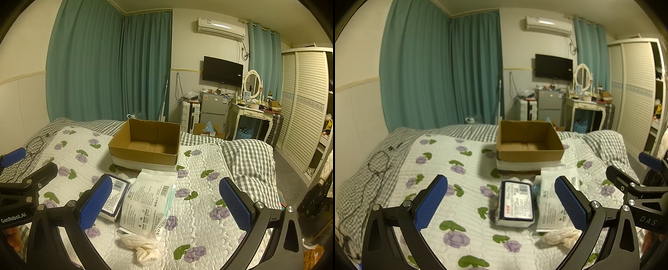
farthest of the dark TV near <222, 71> and the white cotton-pad pouch near <145, 204>:
the dark TV
the small fridge near <212, 112> depth estimate:
1.83 meters
the crumpled cream cloth near <141, 247> or the bed near <207, 207> farther away:
the bed
point <204, 241> depth (from camera):
0.19 meters
nearer to lens (point <225, 61> / point <87, 134>):
point <87, 134>
lens-to-point <75, 116> distance:
1.18 meters
distance the dark TV near <222, 71> to the bed near <207, 207>:
2.18 meters
sensor-to-point <148, 44> distance:
1.85 meters
